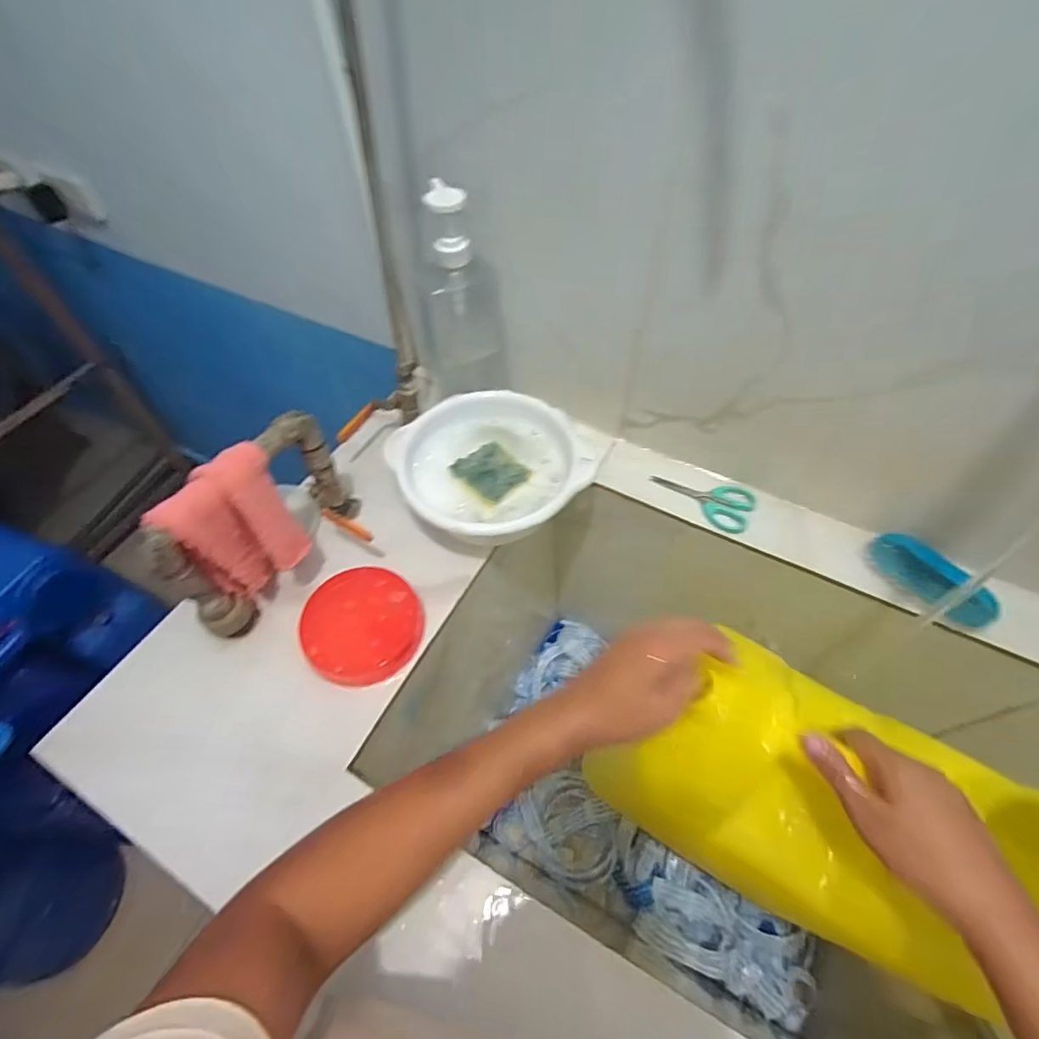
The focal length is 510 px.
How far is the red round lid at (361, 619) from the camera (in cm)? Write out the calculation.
Edges: (298, 626), (425, 626)
Physical size parallel to the image plane ≈ 13.0 cm
Size in pixels = 425 − 298 = 127 px
Distance = focal length × physical size ÷ size in pixels = 510 × 13.0 ÷ 127 = 52.2 cm
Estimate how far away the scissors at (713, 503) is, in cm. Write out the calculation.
Edges: (651, 477), (753, 511)
Physical size parallel to the image plane ≈ 13.2 cm
Size in pixels = √((753 − 651)² + (511 − 477)²) = 108 px
Distance = focal length × physical size ÷ size in pixels = 510 × 13.2 ÷ 108 = 62.3 cm
